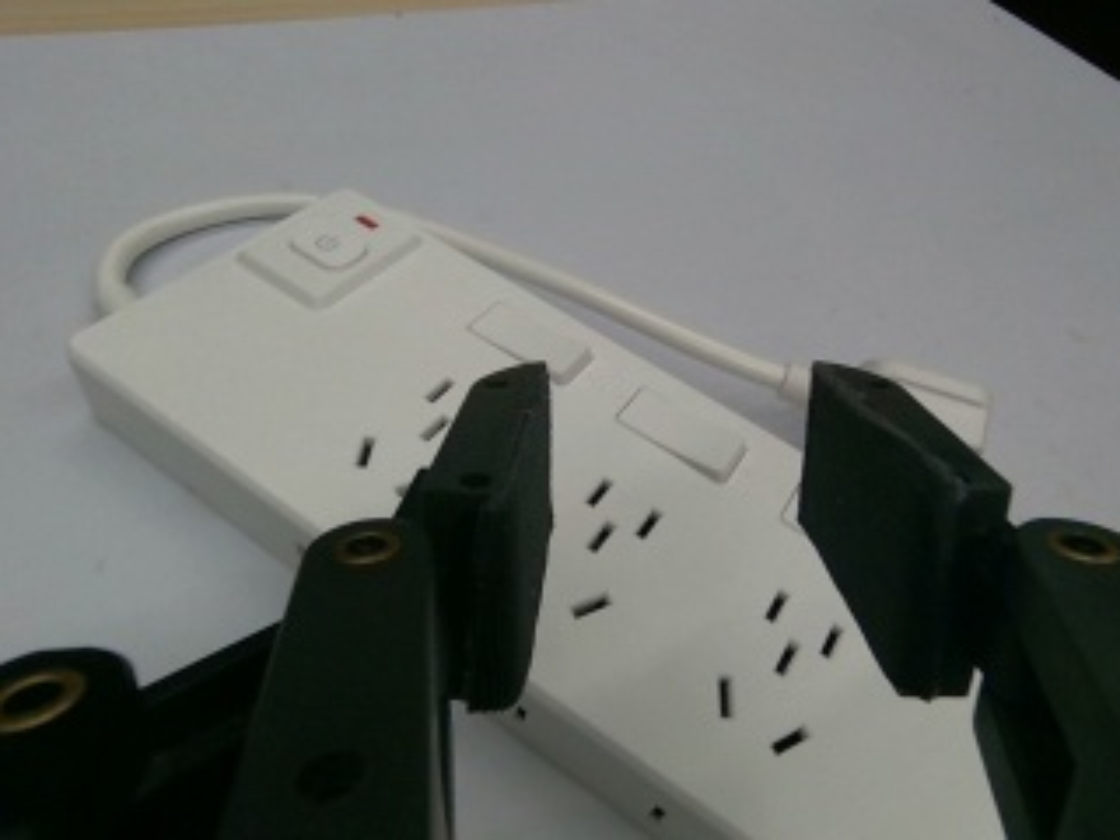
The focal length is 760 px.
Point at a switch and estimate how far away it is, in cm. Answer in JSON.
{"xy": [694, 439], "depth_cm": 17.7}
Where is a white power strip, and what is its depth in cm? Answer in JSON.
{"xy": [285, 372], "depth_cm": 16.9}
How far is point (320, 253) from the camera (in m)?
0.190
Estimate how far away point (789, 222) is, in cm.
28.3
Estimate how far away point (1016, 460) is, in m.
0.225
